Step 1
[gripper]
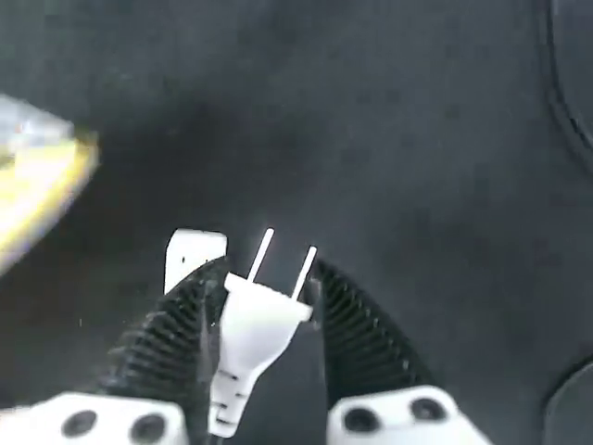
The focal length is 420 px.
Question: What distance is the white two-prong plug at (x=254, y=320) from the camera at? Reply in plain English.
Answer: The camera is 11.5 cm from the white two-prong plug at (x=254, y=320).

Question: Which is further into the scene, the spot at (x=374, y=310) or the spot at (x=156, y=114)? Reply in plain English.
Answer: It's the spot at (x=156, y=114).

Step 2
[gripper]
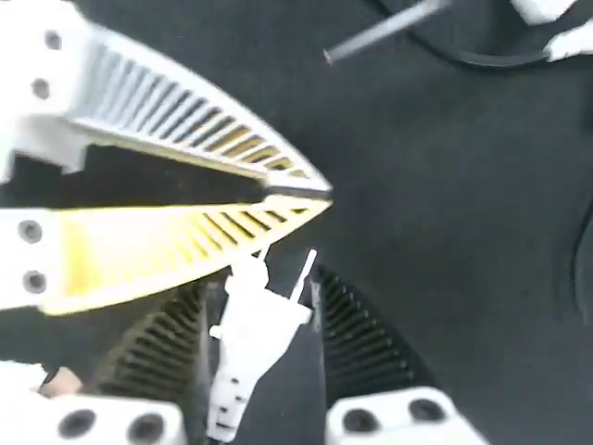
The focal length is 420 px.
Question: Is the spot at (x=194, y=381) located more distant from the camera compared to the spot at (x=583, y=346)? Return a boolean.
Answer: False

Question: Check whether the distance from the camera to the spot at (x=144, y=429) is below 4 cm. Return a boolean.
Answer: False

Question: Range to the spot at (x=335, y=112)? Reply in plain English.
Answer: The depth is 22.0 cm.

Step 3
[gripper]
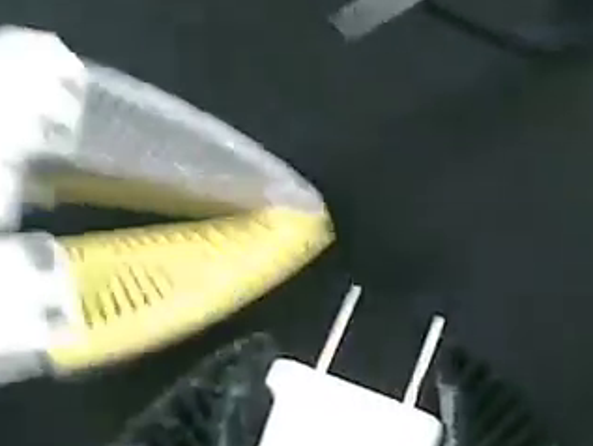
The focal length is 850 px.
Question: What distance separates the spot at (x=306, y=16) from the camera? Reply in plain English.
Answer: About 28.2 cm from the camera.

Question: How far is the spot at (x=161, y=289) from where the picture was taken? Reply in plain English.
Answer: Roughly 17.9 cm.

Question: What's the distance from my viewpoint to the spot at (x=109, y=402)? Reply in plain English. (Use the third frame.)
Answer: Looks like 28.8 cm.

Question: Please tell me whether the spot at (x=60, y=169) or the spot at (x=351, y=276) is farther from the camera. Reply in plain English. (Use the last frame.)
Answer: It's the spot at (x=351, y=276).

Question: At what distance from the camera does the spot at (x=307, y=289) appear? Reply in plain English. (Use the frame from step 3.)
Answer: Around 28.9 cm.

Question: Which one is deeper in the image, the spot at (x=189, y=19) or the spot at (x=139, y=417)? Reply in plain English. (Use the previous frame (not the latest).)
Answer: The spot at (x=189, y=19) is further away.

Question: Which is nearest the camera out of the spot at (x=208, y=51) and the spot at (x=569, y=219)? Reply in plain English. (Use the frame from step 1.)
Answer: I'd say the spot at (x=208, y=51).

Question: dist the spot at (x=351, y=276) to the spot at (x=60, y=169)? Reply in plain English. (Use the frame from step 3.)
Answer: Approximately 13.0 cm.

